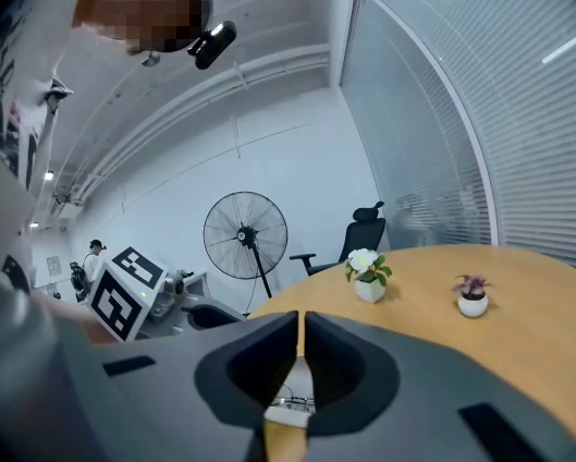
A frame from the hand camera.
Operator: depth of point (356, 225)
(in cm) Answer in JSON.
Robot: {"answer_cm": 141.6}
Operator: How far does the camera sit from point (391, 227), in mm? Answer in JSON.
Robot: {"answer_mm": 1365}
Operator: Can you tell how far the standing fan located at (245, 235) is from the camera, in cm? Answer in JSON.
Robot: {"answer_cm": 145.9}
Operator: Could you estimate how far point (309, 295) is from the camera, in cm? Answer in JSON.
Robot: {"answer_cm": 58.2}
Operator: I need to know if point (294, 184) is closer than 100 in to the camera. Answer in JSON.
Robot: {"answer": true}
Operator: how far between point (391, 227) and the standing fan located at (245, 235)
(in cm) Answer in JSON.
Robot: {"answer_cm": 136.6}
